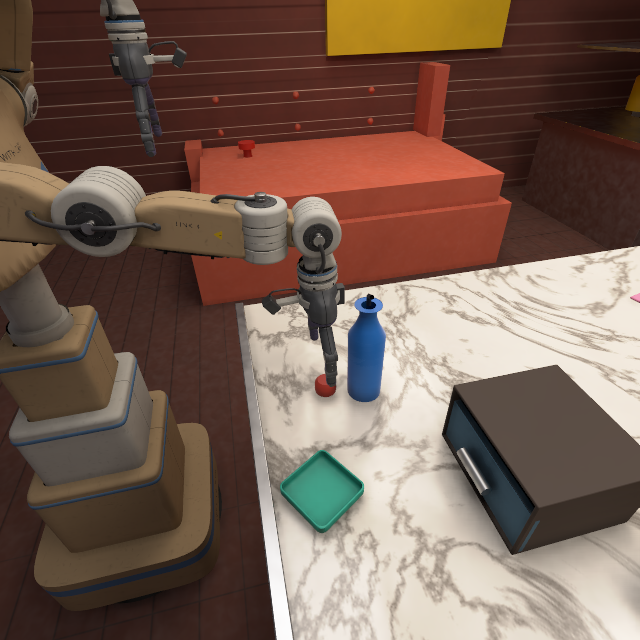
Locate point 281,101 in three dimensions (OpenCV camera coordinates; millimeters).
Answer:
(-303, -1721, 3196)

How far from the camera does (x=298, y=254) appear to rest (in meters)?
2.498

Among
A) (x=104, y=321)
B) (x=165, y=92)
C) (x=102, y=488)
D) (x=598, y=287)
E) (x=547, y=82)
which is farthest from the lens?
(x=547, y=82)

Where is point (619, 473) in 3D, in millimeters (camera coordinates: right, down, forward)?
(347, 178, 470)

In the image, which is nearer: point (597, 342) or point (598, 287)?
point (597, 342)

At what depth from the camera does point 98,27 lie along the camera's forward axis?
2690 millimetres

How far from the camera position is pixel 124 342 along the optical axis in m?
2.285

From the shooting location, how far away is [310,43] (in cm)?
301.6

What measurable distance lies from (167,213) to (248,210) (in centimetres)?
9.8

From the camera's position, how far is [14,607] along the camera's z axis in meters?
1.260

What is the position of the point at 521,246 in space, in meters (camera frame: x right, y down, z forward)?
(1.535, -0.560, 3.090)

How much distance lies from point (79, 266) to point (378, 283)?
2.200m

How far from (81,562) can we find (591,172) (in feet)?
12.408

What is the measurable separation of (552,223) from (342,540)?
363.0cm

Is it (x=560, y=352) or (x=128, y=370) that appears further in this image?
(x=128, y=370)

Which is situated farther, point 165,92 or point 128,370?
point 165,92

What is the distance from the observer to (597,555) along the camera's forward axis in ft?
1.662

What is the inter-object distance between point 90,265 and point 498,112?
12.061 feet

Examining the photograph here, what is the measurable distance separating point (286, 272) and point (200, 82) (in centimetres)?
166.6

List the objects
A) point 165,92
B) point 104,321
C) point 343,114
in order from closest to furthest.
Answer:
point 104,321 < point 165,92 < point 343,114

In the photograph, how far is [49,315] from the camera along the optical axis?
0.888 metres

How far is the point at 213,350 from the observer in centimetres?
221.1

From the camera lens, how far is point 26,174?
1.574 ft
